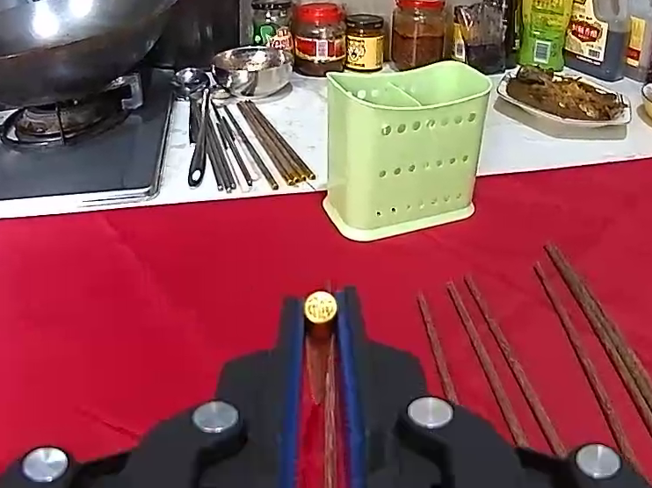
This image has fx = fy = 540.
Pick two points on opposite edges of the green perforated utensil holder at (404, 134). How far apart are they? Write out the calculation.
True size ≈ 15.9 cm
Opposite edges: (404, 231), (409, 71)
Size in pixels = √((409 − 404)² + (231 − 71)²) = 160 px
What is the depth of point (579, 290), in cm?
42.5
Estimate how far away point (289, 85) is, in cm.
87.7
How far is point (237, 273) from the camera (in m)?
0.455
